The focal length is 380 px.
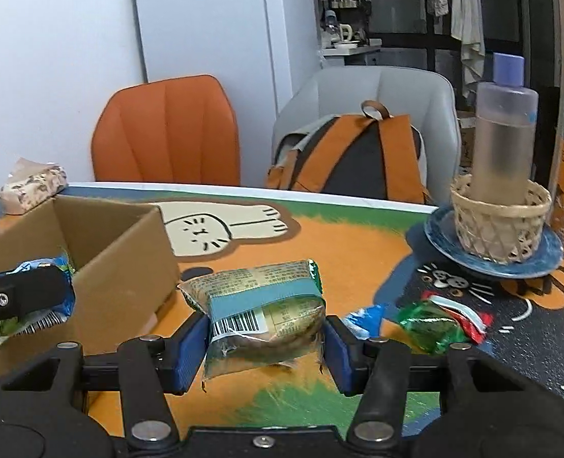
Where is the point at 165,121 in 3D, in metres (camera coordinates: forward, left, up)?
(1.152, 0.374, 0.347)

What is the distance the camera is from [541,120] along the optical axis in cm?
133.6

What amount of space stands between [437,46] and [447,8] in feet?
2.713

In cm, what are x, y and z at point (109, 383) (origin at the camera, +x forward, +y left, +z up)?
(8.4, 4.4, -4.0)

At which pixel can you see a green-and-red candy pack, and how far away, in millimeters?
(439,319), 266 millimeters

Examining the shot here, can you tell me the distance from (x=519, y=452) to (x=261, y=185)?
1.251 m

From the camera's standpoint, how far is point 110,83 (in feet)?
3.670

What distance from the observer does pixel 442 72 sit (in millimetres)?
2825

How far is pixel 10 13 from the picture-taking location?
0.706m

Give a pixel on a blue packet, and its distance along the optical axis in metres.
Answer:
(365, 317), 0.278 metres

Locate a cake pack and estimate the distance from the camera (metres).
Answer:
(263, 307), 0.135 metres

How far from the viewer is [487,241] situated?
0.335 metres

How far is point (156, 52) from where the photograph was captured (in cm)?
117.1

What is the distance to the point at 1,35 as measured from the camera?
70.3 centimetres

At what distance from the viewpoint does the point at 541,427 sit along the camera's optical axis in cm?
4.9

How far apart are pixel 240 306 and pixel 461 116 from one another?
2.766 metres

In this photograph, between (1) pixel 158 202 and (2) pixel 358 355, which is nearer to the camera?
(2) pixel 358 355

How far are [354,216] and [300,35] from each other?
36.65 inches

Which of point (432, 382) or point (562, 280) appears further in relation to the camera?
point (562, 280)

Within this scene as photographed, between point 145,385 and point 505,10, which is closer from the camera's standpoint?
point 145,385
